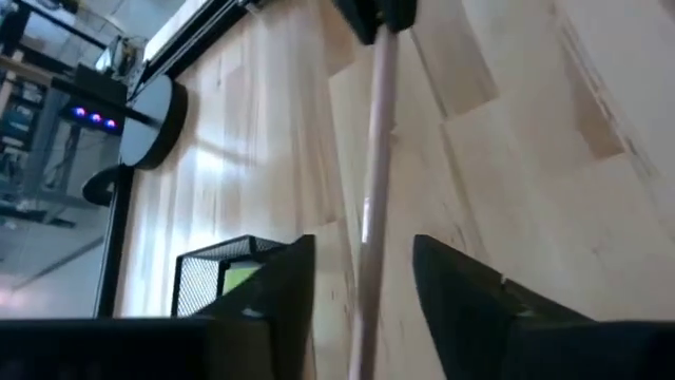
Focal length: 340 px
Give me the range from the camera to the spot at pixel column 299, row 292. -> about 7.7 cm
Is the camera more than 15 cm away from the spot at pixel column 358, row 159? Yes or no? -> yes
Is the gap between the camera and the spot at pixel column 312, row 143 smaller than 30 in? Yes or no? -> yes
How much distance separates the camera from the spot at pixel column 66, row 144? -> about 304.1 cm
